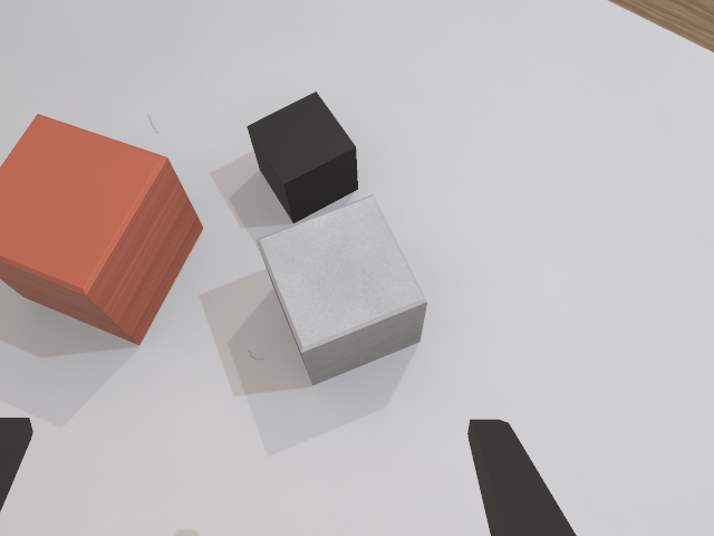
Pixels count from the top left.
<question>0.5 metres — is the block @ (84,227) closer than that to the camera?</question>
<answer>yes</answer>
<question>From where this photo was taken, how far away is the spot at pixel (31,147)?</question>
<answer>It's about 0.216 metres away.</answer>
